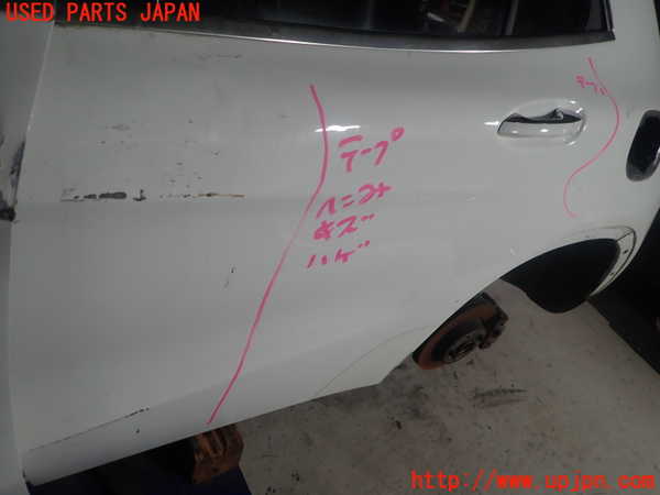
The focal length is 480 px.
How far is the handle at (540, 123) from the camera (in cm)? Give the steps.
Edge pixels: (500, 122), (584, 125)
True span ≈ 12.9 cm
Span in the image = √((584 - 500)² + (125 - 122)²) = 84 px
Depth = focal length · true span / span in the image = 480 · 12.9 / 84 = 73.7 cm
